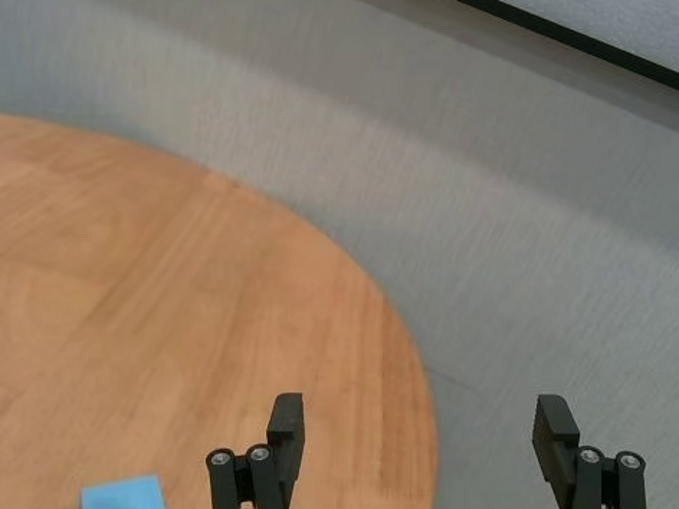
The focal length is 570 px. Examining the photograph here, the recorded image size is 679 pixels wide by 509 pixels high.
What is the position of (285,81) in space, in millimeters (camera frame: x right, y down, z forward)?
(-51, -166, 549)

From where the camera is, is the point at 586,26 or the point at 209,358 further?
the point at 586,26

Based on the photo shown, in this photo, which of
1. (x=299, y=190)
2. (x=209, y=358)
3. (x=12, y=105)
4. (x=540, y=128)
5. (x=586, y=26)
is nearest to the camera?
(x=209, y=358)

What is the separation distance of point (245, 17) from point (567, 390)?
19.26 inches

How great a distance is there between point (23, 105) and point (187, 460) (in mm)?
530

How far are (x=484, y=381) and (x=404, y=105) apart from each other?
0.30 m

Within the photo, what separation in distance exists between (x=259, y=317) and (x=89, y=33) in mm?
379

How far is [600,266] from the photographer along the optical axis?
0.51 m

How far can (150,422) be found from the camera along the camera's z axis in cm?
31.3

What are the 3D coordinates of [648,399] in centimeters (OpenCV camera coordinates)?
(31.2, 14.7, 54.9)

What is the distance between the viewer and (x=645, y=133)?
458 millimetres

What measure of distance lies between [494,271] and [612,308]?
4.63 inches

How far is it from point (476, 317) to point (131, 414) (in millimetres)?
367

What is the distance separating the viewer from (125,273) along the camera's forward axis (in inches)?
16.41

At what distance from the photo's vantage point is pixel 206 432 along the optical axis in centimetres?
31.7

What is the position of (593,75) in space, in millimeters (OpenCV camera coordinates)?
(210, -149, 456)

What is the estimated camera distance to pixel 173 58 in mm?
578

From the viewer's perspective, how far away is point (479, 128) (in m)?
0.50

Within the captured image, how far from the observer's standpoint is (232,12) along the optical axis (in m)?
0.54

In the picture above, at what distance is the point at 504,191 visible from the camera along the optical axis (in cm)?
51.8

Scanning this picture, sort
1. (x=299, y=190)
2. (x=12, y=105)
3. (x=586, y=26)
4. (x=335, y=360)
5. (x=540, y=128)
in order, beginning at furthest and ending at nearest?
1. (x=12, y=105)
2. (x=299, y=190)
3. (x=540, y=128)
4. (x=586, y=26)
5. (x=335, y=360)

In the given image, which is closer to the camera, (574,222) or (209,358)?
(209,358)

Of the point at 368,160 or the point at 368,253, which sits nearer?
the point at 368,160
